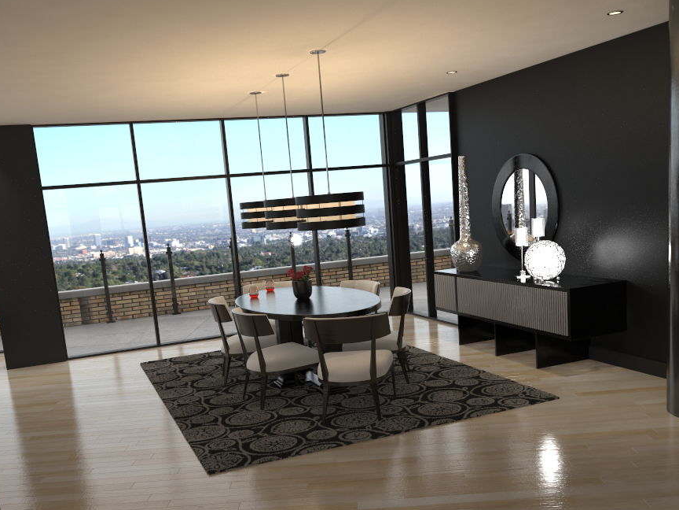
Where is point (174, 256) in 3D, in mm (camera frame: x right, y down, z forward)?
(-2065, 18, 8680)

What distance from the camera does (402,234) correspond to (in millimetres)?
9645

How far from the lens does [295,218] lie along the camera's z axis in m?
6.14

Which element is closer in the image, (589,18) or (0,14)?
(0,14)

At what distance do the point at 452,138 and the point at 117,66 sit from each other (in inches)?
163

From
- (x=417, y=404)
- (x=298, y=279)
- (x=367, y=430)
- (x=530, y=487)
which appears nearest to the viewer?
(x=530, y=487)

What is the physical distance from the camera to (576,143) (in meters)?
6.37

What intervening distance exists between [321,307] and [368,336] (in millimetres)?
862

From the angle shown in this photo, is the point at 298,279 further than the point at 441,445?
Yes

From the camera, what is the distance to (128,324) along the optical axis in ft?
27.9

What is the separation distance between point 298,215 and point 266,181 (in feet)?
12.4

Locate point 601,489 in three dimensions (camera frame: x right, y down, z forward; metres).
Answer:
(1.40, 1.25, 3.62)

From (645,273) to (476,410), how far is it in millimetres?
1908

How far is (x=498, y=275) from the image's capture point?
689cm

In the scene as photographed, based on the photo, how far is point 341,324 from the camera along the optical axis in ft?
16.1

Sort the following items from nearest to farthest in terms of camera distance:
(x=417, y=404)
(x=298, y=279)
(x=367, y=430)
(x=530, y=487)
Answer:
1. (x=530, y=487)
2. (x=367, y=430)
3. (x=417, y=404)
4. (x=298, y=279)

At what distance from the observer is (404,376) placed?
20.3ft

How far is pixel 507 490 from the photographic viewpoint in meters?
3.69

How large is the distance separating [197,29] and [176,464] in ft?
9.11

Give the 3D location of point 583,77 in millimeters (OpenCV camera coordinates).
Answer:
(2116, -1526, 6234)

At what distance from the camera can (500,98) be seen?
737 centimetres

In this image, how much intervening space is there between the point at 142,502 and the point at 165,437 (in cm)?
117

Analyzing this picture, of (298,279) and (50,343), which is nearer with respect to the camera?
(298,279)
